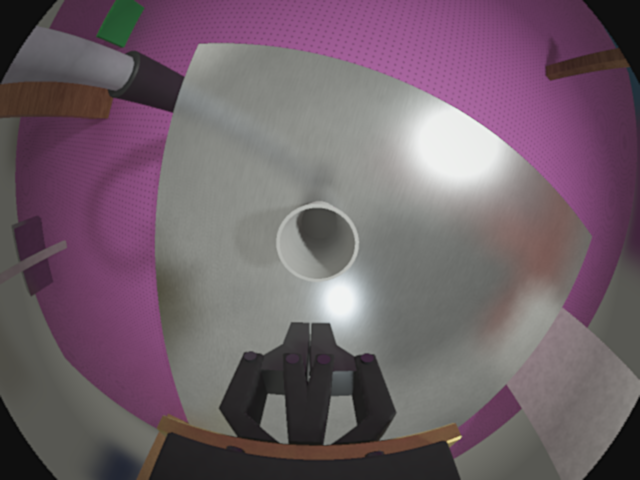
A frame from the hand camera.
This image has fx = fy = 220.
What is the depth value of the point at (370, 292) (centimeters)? Close to 31.0 cm.
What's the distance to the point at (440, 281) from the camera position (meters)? Roughly 0.304 m.
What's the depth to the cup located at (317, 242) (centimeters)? It's about 27.1 cm away.
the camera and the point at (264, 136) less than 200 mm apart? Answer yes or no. no
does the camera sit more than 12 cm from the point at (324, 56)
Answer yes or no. yes
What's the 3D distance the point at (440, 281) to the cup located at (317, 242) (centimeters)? Looks like 20.2 cm.
